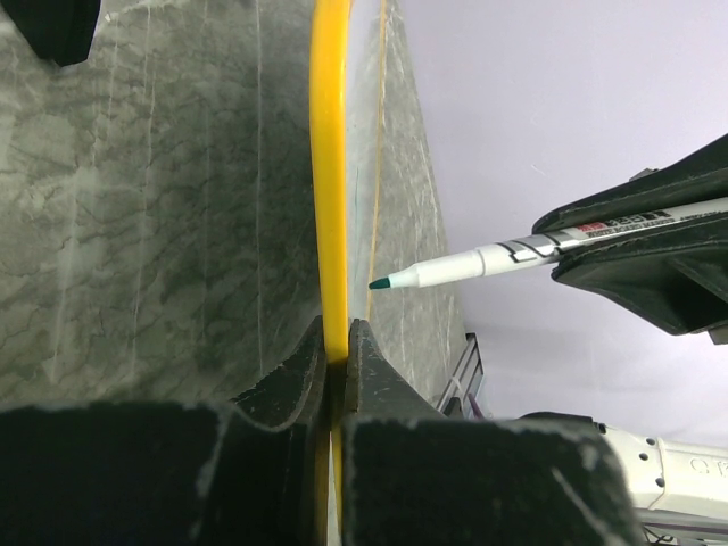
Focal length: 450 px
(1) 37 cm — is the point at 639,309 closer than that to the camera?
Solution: Yes.
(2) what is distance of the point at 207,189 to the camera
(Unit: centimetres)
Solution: 22.1 cm.
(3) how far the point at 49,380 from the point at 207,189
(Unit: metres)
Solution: 0.113 m.
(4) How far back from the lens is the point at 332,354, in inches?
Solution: 4.2 in.
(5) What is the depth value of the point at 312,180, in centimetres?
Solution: 31.7 cm.
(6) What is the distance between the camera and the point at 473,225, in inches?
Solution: 27.3 in.
